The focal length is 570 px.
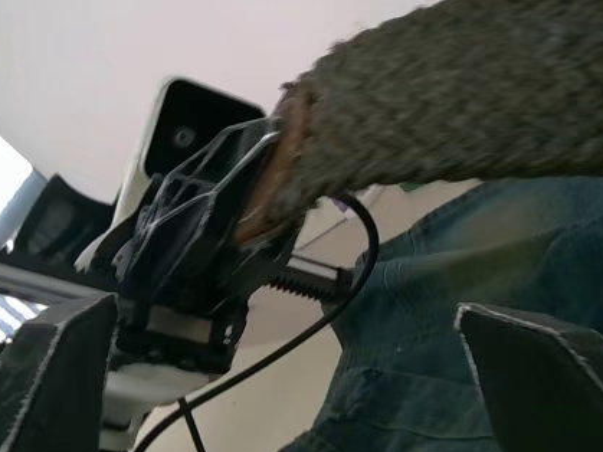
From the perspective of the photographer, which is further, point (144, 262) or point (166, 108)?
point (166, 108)

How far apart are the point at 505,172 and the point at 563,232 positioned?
32.1 centimetres

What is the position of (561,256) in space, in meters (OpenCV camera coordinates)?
(0.157, 0.020, 0.355)

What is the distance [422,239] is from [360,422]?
0.198m

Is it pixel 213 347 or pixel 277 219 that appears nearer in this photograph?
pixel 277 219

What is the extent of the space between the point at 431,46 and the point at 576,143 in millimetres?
26

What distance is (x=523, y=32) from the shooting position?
3.25 inches

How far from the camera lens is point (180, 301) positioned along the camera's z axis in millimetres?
154

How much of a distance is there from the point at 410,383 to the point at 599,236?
0.144m

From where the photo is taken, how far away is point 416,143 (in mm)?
86

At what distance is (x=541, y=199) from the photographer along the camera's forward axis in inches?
16.75

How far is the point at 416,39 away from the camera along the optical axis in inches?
3.54

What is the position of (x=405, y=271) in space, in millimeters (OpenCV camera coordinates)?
(83, 38, 464)

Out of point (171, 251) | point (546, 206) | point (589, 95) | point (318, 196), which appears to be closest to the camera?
point (589, 95)

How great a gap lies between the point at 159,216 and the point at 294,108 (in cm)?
5.8

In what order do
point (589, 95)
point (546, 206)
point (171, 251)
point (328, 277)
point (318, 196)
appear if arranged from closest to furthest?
point (589, 95)
point (318, 196)
point (171, 251)
point (328, 277)
point (546, 206)

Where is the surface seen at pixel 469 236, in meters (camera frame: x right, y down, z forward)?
(0.133, 0.010, 0.462)

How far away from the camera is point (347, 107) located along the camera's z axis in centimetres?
9.3

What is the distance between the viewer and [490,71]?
3.26 inches

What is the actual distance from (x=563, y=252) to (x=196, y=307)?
0.275 metres

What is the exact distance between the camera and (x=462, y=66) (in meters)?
0.085

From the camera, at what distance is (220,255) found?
13.5 centimetres

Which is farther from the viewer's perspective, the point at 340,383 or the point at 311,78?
the point at 340,383
